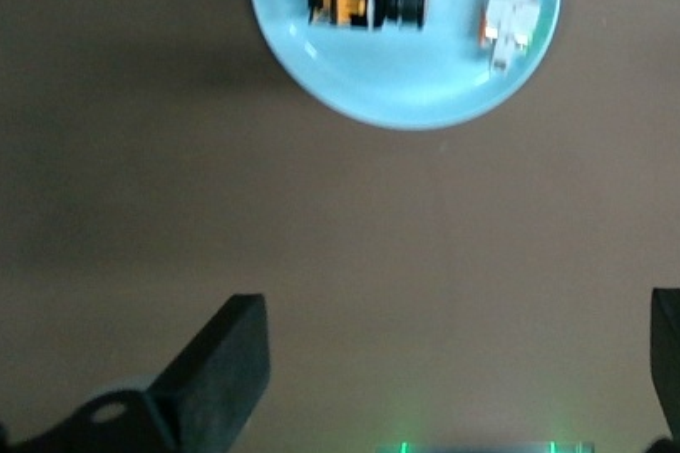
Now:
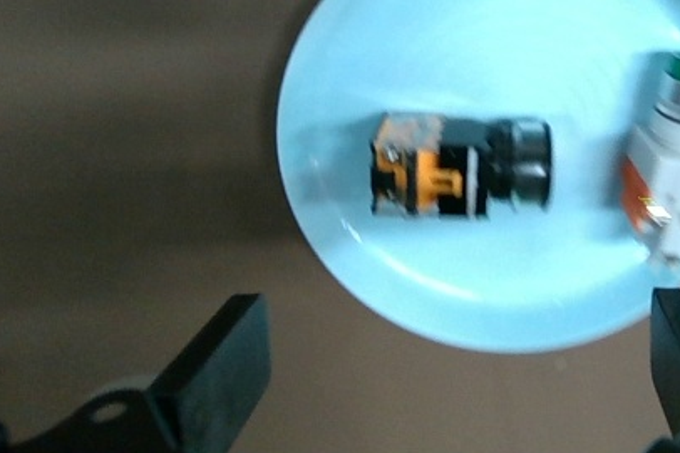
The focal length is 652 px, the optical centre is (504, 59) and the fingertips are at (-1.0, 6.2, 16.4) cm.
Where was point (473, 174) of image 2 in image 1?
[372, 0]
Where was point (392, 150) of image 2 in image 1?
out of view
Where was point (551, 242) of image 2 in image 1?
[431, 58]
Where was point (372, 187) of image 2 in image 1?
[309, 7]
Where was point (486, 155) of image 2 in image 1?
out of view
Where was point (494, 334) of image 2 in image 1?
[391, 115]
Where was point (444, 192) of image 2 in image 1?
[354, 12]
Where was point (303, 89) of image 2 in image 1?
out of view
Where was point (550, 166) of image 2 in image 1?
[423, 1]
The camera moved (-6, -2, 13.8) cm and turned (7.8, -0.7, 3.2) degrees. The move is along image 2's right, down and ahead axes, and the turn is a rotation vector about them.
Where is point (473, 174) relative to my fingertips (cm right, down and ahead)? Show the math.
Same point in image 1: (372, 0)
Lens distortion: small
Without the rotation = (372, 0) rotated by (-7.8, 0.7, -3.2) degrees = (380, 96)
Parallax in x = 380 - 473 = -93 px
Pixels from centre = 380 - 504 = -124 px
Depth = (focal length * move right - pixels from centre * move ahead) / parallax = (652 * (-6) - (-124) * 13.8) / (-93) = (-3912 - (-1711.2)) / (-93) = -2200.8 / (-93) = 23.7 cm
Right of the camera = (x - centre x) * depth / focal length = (473 - 504) * 23.7 / 652 = -1.1 cm
Down from the camera = (y - centre y) * depth / focal length = (174 - 59) * 23.7 / 652 = 4.2 cm
Offset = (right, down, depth) - fingertips = (-1.1, 4.2, 23.7) - (-1.0, 6.2, 16.4) = (-0.1, -2.0, 7.3) cm
Would the fingertips close on that exact spot? no
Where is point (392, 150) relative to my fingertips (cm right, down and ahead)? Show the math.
Same point in image 1: out of view, so can't triangulate
Estimated depth: about 23.5 cm
Right of the camera = (x - centre x) * depth / focal length = (392 - 504) * 23.5 / 652 = -4.0 cm
Down from the camera = (y - centre y) * depth / focal length = (150 - 59) * 23.5 / 652 = 3.3 cm
Offset = (right, down, depth) - fingertips = (-4.0, 3.3, 23.5) - (-1.0, 6.2, 16.4) = (-3.0, -2.9, 7.1) cm
Would the fingertips close on that exact spot? no
